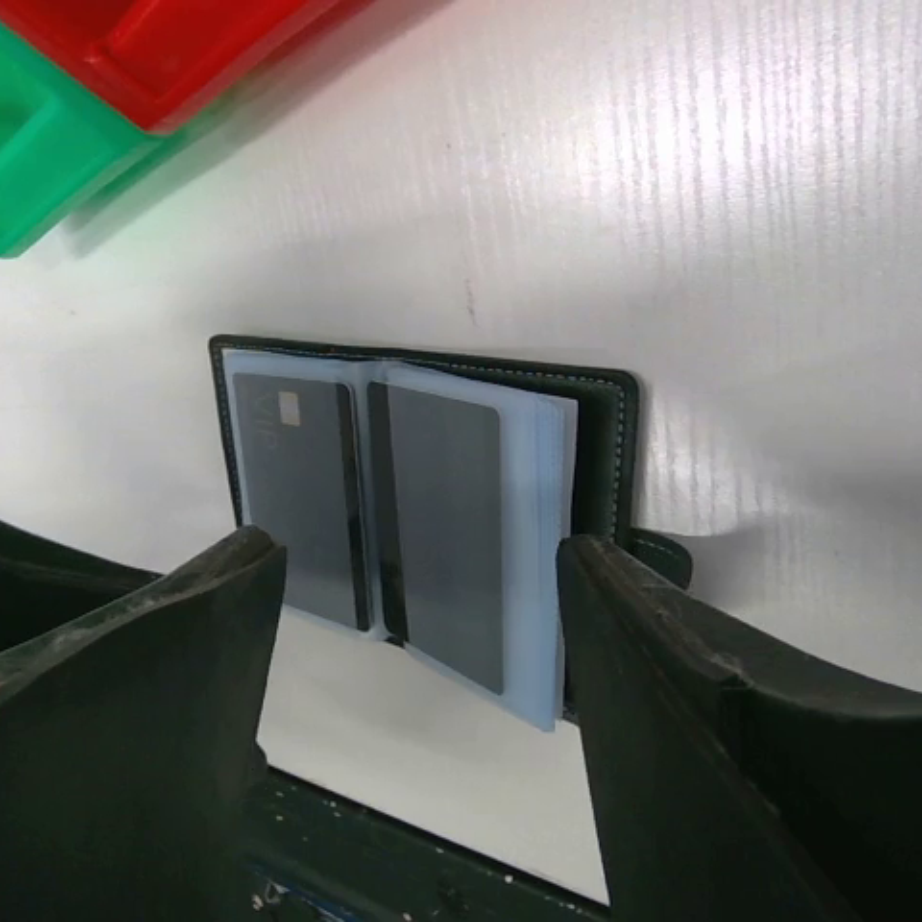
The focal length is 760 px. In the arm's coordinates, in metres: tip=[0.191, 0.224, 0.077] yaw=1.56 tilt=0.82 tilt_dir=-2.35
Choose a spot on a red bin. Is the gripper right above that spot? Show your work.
Red bin: at (156, 58)
Going straight down, the gripper lands at: (561, 469)
Offset right in the image ~ -0.110 m
Offset up in the image ~ 0.101 m
Image right, in the arm's axes = (cos(yaw), sin(yaw)) = (cos(1.56), sin(1.56)) = (0.011, 1.000)
Image up, in the arm's axes = (-sin(yaw), cos(yaw)) = (-1.000, 0.011)
Move = offset right * image right + offset up * image up = -0.110 * (0.011, 1.000) + 0.101 * (-1.000, 0.011) = (-0.102, -0.109) m
Goal = tip + move = (0.191, 0.224) + (-0.102, -0.109) = (0.089, 0.115) m
Distance to move = sqrt((-0.102)**2 + (-0.109)**2) = 0.149 m
Lined up (within 0.02 m)? 0.149 >= 0.02, so no
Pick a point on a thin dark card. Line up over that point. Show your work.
Thin dark card: at (296, 423)
Going straight down, the gripper lands at: (561, 469)
Offset right in the image ~ -0.094 m
Offset up in the image ~ -0.005 m, ignoring height (the point only appears above the landing spot because of the viewpoint)
Image right, in the arm's axes = (cos(yaw), sin(yaw)) = (cos(1.56), sin(1.56)) = (0.011, 1.000)
Image up, in the arm's axes = (-sin(yaw), cos(yaw)) = (-1.000, 0.011)
Move = offset right * image right + offset up * image up = -0.094 * (0.011, 1.000) + (-0.005) * (-1.000, 0.011) = (0.004, -0.094) m
Goal = tip + move = (0.191, 0.224) + (0.004, -0.094) = (0.195, 0.130) m
Distance to move = sqrt(0.004**2 + (-0.094)**2) = 0.094 m
Lined up before moving (within 0.02 m)? 0.094 >= 0.02, so no
